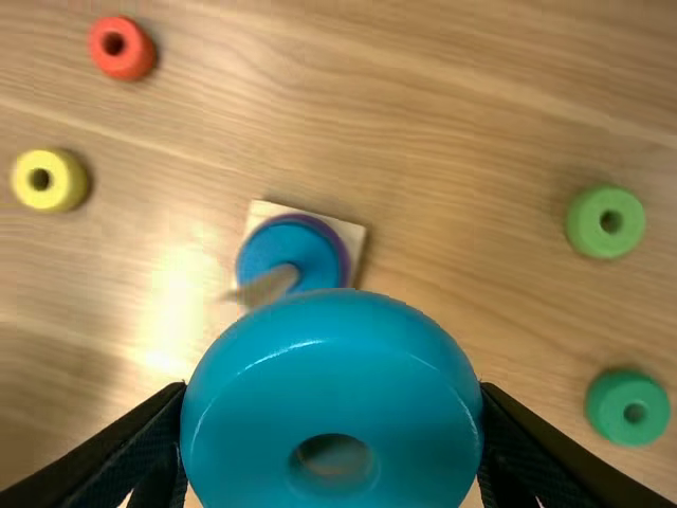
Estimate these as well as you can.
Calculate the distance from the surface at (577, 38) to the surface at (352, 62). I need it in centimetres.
The vector from the surface at (577, 38) to the surface at (352, 62) has a length of 16.7 cm.
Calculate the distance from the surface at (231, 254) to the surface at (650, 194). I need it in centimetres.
The vector from the surface at (231, 254) to the surface at (650, 194) has a length of 32.3 cm.
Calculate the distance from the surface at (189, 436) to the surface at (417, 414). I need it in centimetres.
The vector from the surface at (189, 436) to the surface at (417, 414) has a length of 4.3 cm.
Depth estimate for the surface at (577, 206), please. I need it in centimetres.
Measured from the camera, the surface at (577, 206) is 29.6 cm away.
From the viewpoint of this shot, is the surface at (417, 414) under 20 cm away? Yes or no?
Yes.
